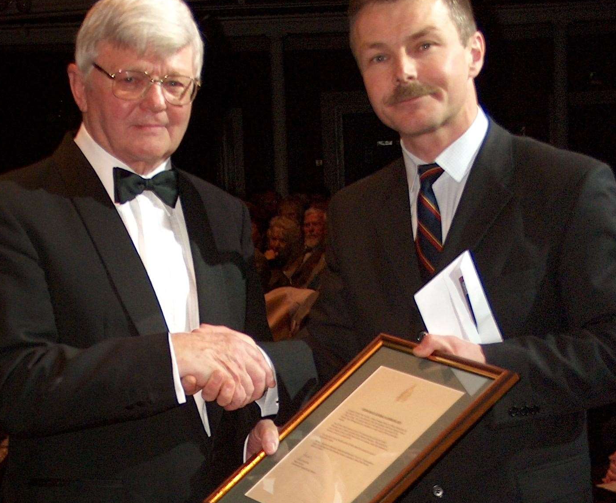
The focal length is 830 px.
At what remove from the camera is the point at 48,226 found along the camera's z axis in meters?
1.86

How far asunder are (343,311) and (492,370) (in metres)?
0.61

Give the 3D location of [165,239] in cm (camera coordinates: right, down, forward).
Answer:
(-35, -3, 207)

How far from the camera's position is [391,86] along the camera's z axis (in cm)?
198

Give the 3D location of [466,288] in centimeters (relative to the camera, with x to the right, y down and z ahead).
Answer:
(33, 8, 174)

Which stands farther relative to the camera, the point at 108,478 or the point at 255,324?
the point at 255,324

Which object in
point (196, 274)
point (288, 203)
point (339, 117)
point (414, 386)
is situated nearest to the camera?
point (414, 386)

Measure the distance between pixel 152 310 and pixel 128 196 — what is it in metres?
0.29

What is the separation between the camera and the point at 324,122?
12.1 m

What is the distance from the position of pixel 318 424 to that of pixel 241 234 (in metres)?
0.65

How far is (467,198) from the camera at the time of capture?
6.18 ft

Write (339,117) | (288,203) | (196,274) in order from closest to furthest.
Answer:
(196,274)
(288,203)
(339,117)

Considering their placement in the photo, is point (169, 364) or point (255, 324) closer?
point (169, 364)

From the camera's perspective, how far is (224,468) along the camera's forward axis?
206cm

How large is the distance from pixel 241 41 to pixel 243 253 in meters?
10.1

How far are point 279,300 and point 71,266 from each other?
2350 mm

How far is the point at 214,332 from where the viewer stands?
1.90 metres

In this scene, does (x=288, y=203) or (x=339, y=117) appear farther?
(x=339, y=117)

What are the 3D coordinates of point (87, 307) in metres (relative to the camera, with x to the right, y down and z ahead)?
(-0.49, 0.12, 1.84)

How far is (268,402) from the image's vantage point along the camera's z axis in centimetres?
214

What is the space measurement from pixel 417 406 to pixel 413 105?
710mm

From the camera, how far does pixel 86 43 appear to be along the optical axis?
77.8 inches

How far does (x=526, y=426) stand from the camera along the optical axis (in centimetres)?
178
